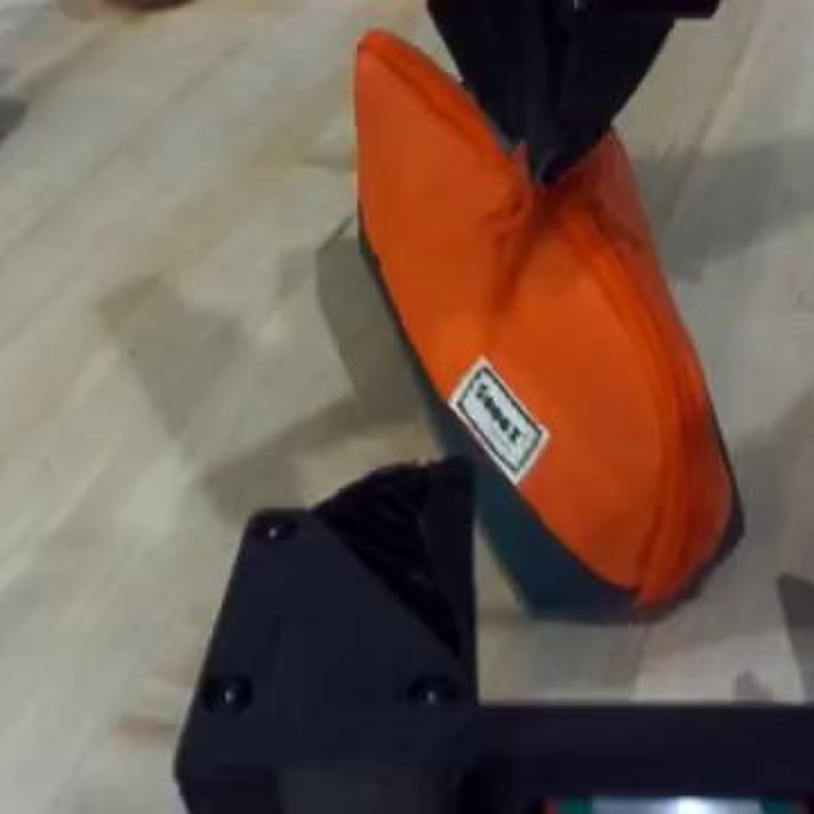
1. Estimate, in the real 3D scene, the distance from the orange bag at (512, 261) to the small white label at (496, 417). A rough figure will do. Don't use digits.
Five centimetres.
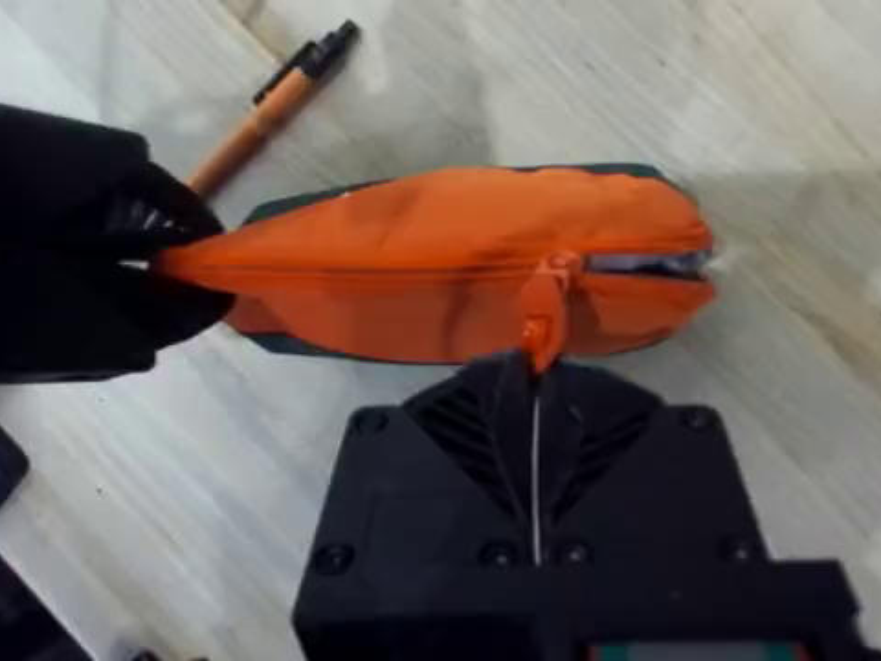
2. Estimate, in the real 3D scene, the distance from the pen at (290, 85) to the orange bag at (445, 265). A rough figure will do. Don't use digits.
Fifteen centimetres.
